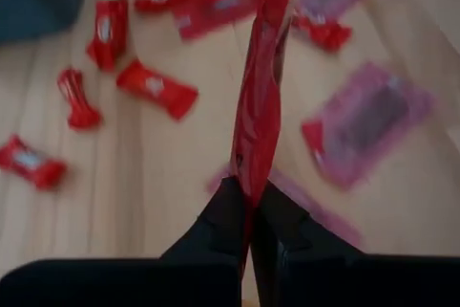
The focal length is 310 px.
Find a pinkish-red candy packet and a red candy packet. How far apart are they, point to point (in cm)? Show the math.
Pinkish-red candy packet: at (380, 105), depth ≈ 26.1 cm
Red candy packet: at (106, 48), depth ≈ 34.6 cm
Gap across the image ≈ 27.1 cm
Depth gap = 34.6 − 26.1 = 8.5 cm
Total distance = √(gap across the image² + depth gap²) = √(27.1² + 8.5²) = 28.4 cm
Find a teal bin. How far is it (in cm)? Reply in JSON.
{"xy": [30, 10], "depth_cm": 36.9}
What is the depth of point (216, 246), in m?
0.06
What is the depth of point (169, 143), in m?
0.29
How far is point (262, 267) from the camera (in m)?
0.08
